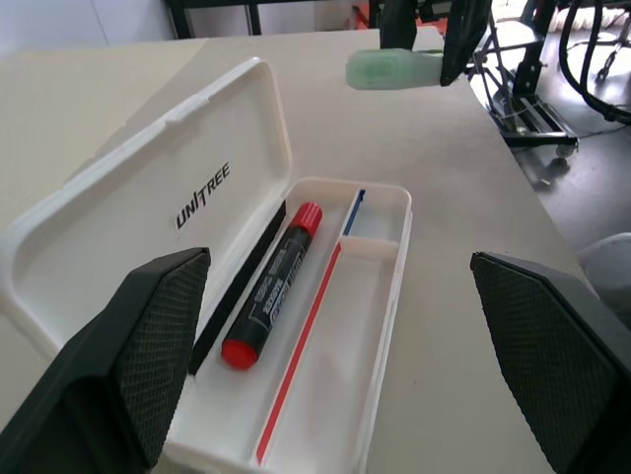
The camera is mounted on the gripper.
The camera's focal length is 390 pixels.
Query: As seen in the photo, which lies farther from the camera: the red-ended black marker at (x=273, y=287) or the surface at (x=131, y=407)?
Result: I think the red-ended black marker at (x=273, y=287).
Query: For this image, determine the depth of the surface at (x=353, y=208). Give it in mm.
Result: About 261 mm from the camera.
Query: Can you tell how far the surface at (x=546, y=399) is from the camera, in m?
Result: Roughly 0.070 m.
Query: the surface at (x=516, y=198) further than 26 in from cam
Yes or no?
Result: No
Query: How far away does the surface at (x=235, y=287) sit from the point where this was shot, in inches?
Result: Looks like 8.0 in.
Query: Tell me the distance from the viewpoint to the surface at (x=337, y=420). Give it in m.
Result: Its depth is about 0.152 m.
